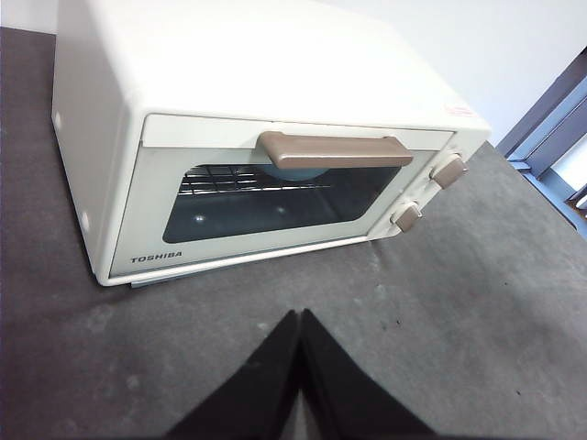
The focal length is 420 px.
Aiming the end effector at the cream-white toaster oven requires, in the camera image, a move up.
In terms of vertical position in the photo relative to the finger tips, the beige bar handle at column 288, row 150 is further up.
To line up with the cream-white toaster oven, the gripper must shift left.
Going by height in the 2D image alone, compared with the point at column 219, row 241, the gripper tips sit lower.
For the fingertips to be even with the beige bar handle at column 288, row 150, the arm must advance 164 mm.
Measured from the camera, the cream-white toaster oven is 262 mm away.
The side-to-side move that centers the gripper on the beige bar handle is 9 mm left.
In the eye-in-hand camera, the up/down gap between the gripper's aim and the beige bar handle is 19 mm up.
